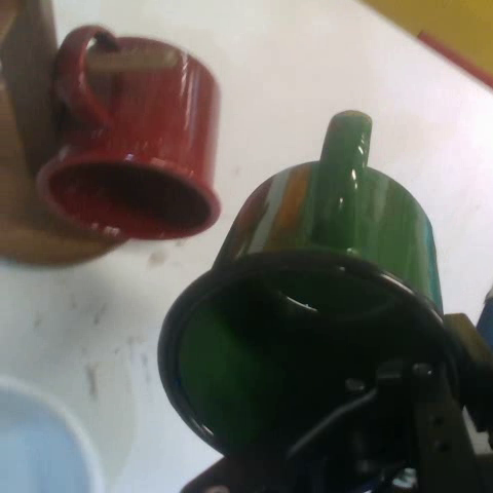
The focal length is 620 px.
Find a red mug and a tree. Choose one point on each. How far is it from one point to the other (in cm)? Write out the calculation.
Red mug: at (134, 144), depth ≈ 31.7 cm
Tree: at (27, 112), depth ≈ 32.5 cm
Offset across the image ≈ 6.0 cm
Depth offset = 32.5 - 31.7 = 0.8 cm
Straight-line distance = sqrt(offset across the image^2 + depth offset^2) = sqrt(6.0^2 + 0.8^2) = 6.1 cm
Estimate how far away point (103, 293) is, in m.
0.412
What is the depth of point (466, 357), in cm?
15.0
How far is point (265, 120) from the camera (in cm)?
49.4
